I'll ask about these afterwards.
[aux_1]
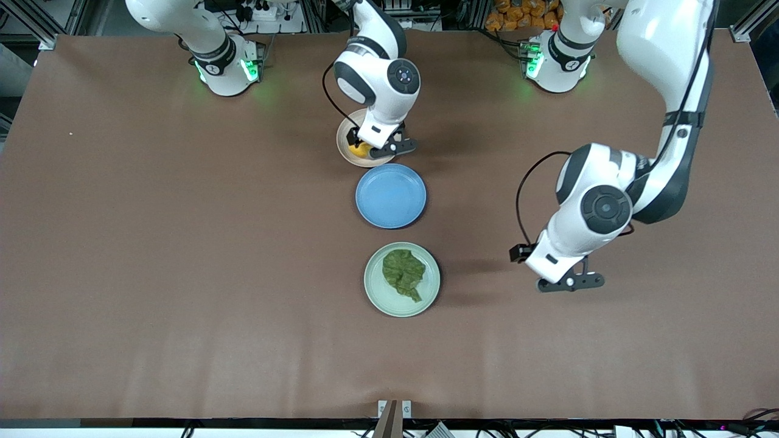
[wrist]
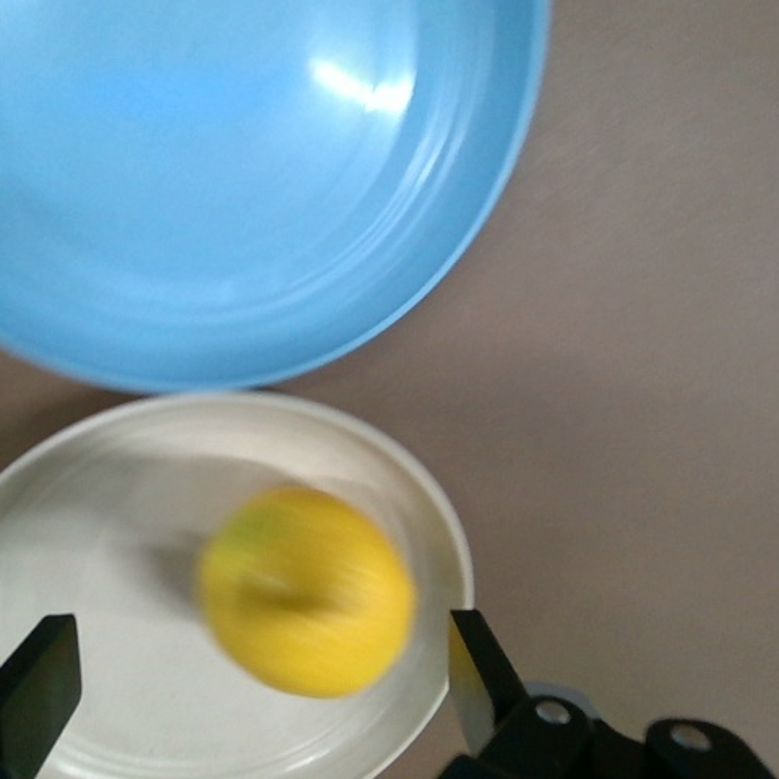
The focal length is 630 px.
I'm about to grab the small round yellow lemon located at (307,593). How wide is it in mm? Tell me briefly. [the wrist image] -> 79 millimeters wide.
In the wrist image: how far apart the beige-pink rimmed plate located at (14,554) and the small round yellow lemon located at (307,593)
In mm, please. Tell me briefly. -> Around 111 millimeters, point to point.
